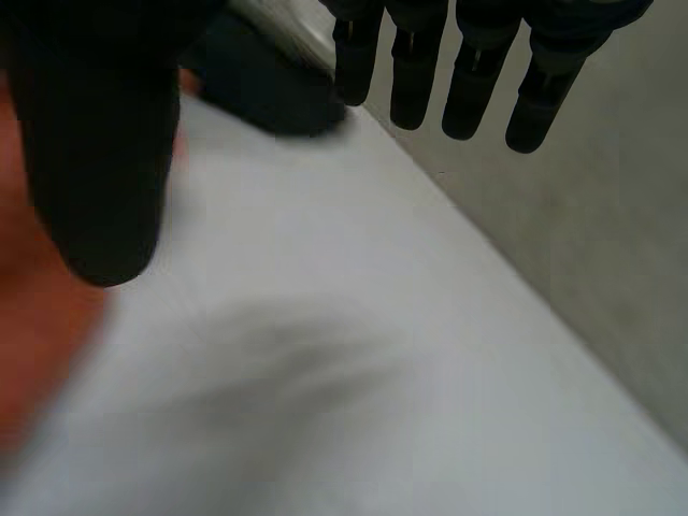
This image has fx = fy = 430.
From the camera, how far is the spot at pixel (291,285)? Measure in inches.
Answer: 12.3 inches.
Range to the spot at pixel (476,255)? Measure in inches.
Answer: 23.8 inches.
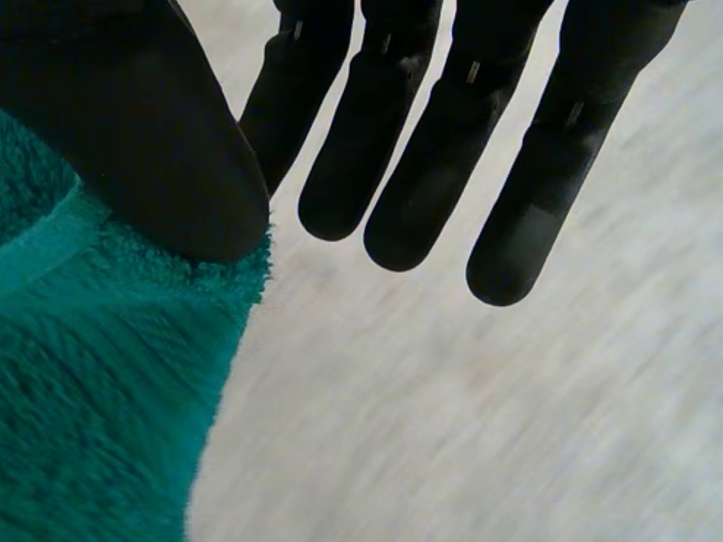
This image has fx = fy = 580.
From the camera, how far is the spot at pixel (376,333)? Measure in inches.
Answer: 22.3 inches.
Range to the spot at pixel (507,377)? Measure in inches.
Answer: 23.3 inches.
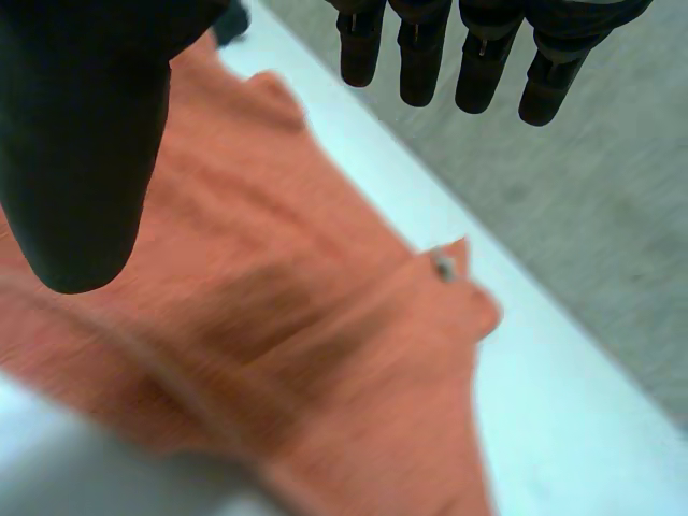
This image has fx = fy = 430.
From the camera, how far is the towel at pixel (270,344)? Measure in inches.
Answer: 10.5 inches.
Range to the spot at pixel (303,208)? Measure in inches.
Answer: 15.1 inches.
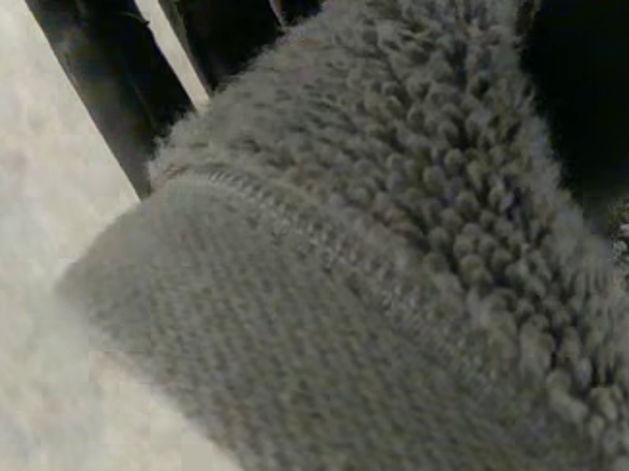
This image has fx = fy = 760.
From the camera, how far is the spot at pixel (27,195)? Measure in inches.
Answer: 27.1 inches.
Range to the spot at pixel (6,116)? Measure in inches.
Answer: 27.0 inches.
